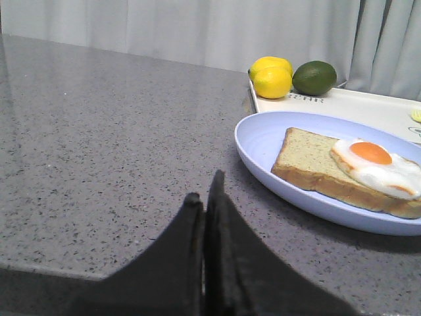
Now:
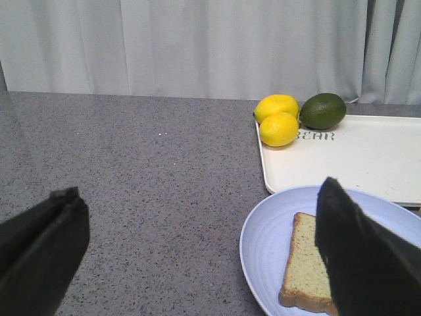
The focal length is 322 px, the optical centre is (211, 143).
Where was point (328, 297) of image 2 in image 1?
[320, 172]
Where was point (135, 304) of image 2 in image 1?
[124, 168]
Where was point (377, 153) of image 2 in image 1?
[364, 114]
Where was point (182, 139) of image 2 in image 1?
[176, 84]
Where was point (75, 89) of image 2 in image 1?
[72, 41]
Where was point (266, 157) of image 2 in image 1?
[260, 103]
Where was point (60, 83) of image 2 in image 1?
[57, 33]
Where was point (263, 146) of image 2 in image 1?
[256, 97]
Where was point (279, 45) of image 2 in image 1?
[277, 20]
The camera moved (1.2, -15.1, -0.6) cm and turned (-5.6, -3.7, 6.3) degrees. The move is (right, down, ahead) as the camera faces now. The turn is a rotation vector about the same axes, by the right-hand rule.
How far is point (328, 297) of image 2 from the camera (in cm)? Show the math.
In image 1: (320, 172)
Lens distortion: small
Without the rotation = (320, 172) rotated by (5.6, 3.7, -6.3) degrees = (344, 127)
Parallax in y = 127 - 297 = -170 px
Pixels from centre = 127 - 143 = -16 px
Depth = (focal length * move down - pixels from centre * move ahead) / parallax = (322 * (-15.1) - (-16) * (-0.6)) / (-170) = (-4862.2 - 9.6) / (-170) = -4871.8 / (-170) = 28.7 cm
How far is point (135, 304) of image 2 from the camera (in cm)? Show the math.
In image 1: (124, 168)
Lens distortion: small
Without the rotation = (124, 168) rotated by (5.6, 3.7, -6.3) degrees = (148, 144)
Parallax in y = 144 - 304 = -160 px
Pixels from centre = 144 - 143 = 1 px
Depth = (focal length * move down - pixels from centre * move ahead) / parallax = (322 * (-15.1) - 1 * (-0.6)) / (-160) = (-4862.2 - (-0.6)) / (-160) = -4861.6 / (-160) = 30.4 cm
